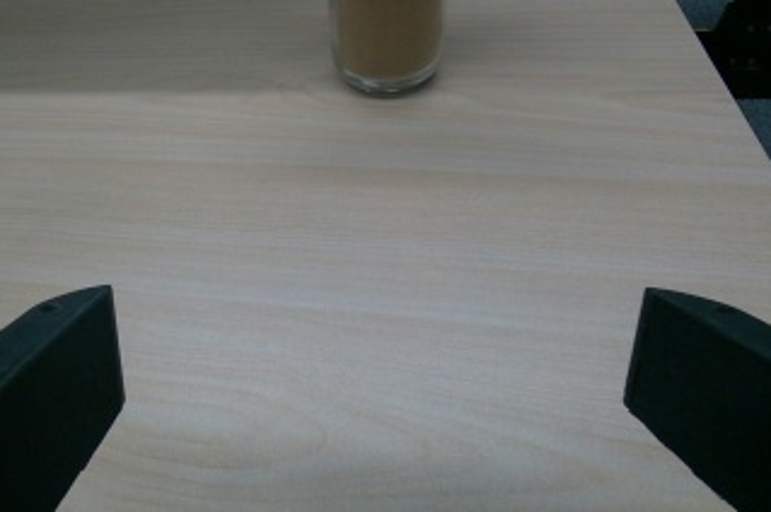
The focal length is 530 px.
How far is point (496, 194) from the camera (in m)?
0.208
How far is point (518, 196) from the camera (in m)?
0.206
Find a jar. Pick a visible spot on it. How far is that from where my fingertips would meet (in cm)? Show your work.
Where the fingertips would meet: at (364, 306), depth: about 11.2 cm
Jar: at (385, 6), depth: about 22.8 cm
Ahead = object depth - fingertip depth = 22.8 - 11.2 = 11.6 cm
Right of the fingertips: about 1.9 cm
Down from the fingertips: about -12.3 cm
Straight-line distance = sqrt(ahead^2 + right^2 + down^2) = sqrt(11.6^2 + 1.9^2 + (-12.3)^2) = 17.0 cm
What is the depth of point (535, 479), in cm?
13.7
